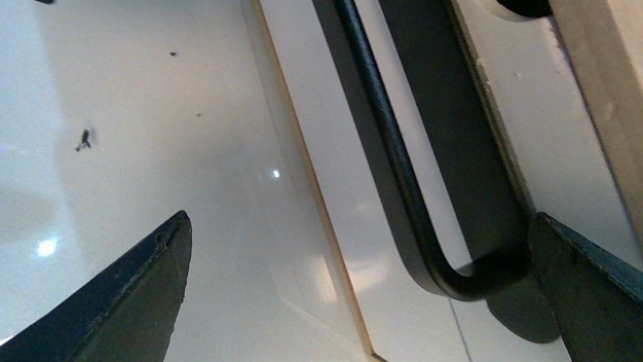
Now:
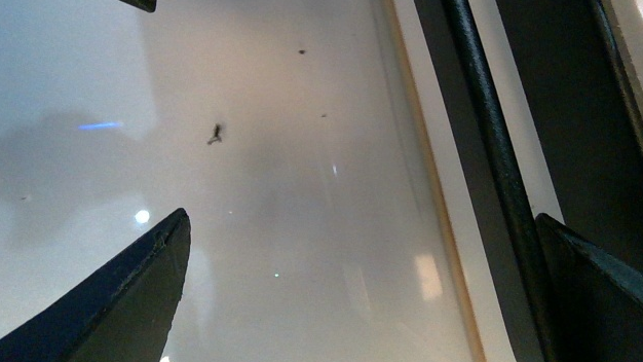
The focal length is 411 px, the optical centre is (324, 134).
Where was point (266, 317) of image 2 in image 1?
hidden
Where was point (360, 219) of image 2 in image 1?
[242, 211]
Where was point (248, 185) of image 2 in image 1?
[123, 188]
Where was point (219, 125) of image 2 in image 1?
[87, 131]
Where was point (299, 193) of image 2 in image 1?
[178, 192]
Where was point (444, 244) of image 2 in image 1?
[324, 227]
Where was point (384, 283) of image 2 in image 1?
[270, 270]
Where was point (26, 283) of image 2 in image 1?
out of view
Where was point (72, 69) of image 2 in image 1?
out of view
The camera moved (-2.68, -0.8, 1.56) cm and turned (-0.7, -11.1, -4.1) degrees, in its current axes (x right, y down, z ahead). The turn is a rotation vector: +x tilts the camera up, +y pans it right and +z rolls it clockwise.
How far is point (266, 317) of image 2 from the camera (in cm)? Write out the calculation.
Same point in image 1: hidden, so can't triangulate
Estimated depth ≈ 23.8 cm
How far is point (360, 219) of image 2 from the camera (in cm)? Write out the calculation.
Same point in image 1: (242, 211)
Lens distortion: small
With the camera's turn undone = (242, 211) rotated by (0.7, 11.1, 4.1) degrees = (318, 201)
Shift in x = 318 − 360 = -42 px
Pixels from centre = 318 − 324 = -6 px
Depth = (focal length × move right − pixels from centre × move ahead) ÷ shift = (411 × (-2.68) − (-6) × 1.56) ÷ (-42) = (-1101.48 − (-9.36)) ÷ (-42) = -1092.12 ÷ (-42) = 26.0 cm
